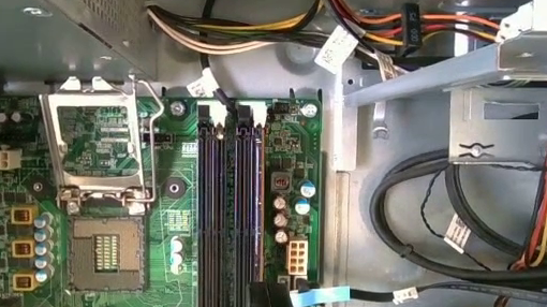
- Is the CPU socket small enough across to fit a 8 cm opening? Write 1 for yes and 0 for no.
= 1
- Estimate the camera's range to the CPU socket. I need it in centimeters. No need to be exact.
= 24
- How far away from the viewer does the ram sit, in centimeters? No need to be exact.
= 21
